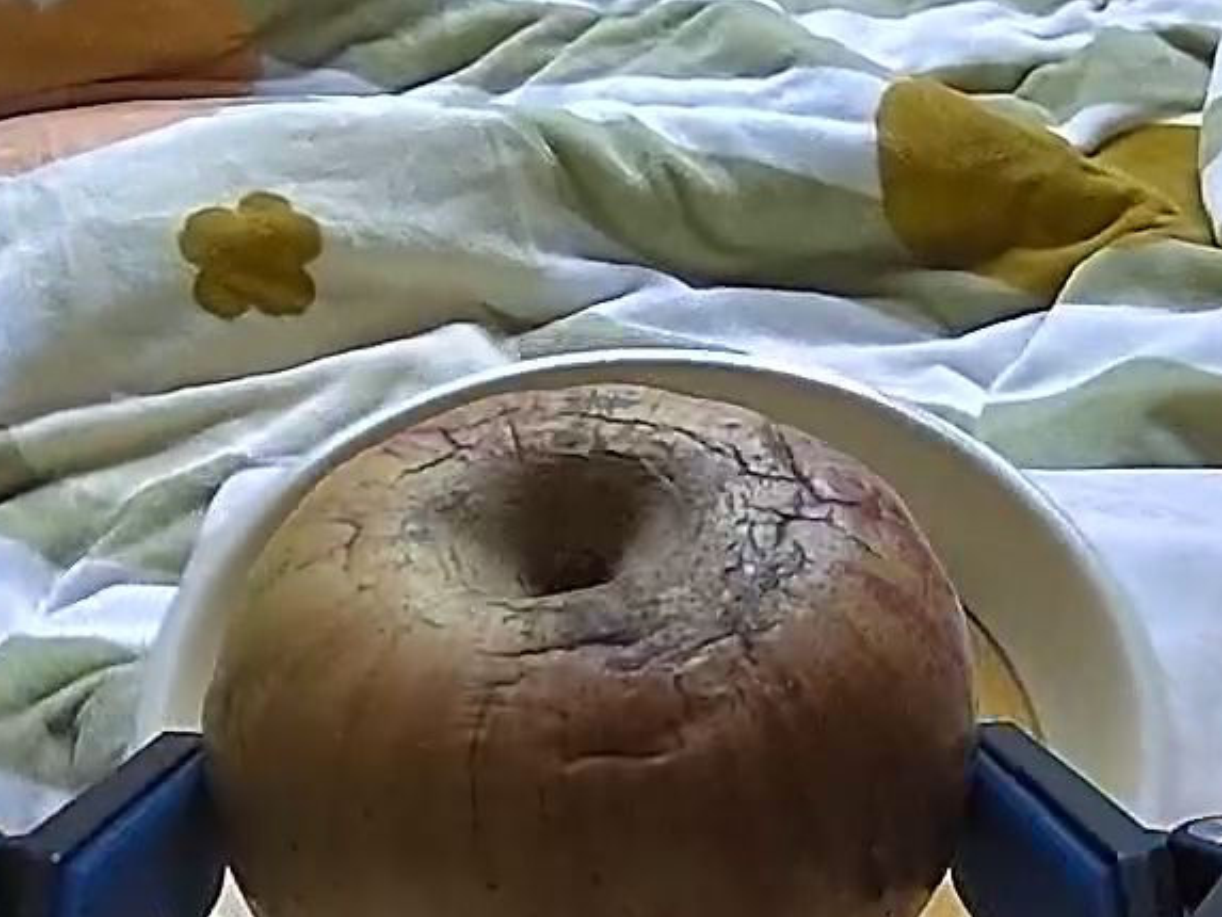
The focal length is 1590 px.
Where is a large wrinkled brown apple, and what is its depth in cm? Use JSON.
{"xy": [593, 719], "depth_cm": 11.5}
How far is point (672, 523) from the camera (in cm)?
13.1
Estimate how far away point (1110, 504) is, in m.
0.380
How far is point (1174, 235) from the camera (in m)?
0.671
